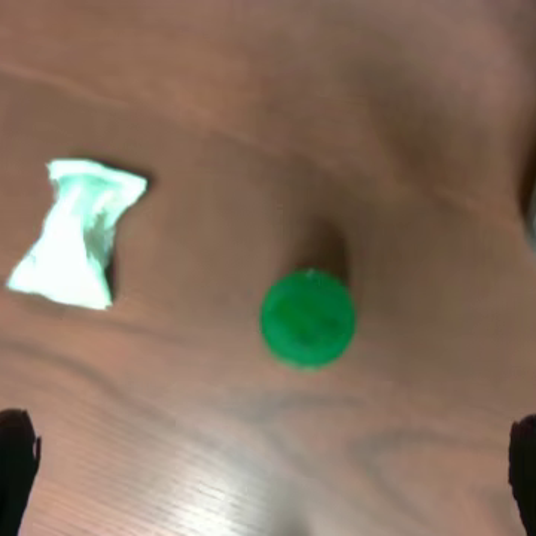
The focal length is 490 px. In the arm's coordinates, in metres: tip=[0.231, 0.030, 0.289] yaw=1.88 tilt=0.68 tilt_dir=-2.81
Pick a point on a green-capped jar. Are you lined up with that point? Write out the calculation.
Green-capped jar: pixel (308, 316)
Where the gripper would land if lowered straight down: (278, 394)
Offset right in the image ~ 0.020 m
Offset up in the image ~ 0.052 m
Image right, in the arm's axes = (cos(yaw), sin(yaw)) = (cos(1.88), sin(1.88)) = (-0.304, 0.953)
Image up, in the arm's axes = (-sin(yaw), cos(yaw)) = (-0.953, -0.304)
Move = offset right * image right + offset up * image up = 0.020 * (-0.304, 0.953) + 0.052 * (-0.953, -0.304) = (-0.056, 0.003) m
Target = tip + move = (0.231, 0.030) + (-0.056, 0.003) = (0.175, 0.033) m
Distance to move = sqrt((-0.056)**2 + 0.003**2) = 0.056 m
Lined up (within 0.02 m)? 0.056 >= 0.02, so no
